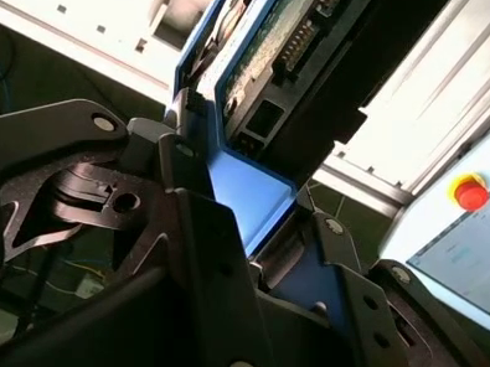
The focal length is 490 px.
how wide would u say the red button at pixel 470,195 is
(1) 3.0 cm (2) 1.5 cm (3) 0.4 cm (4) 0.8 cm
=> (1) 3.0 cm
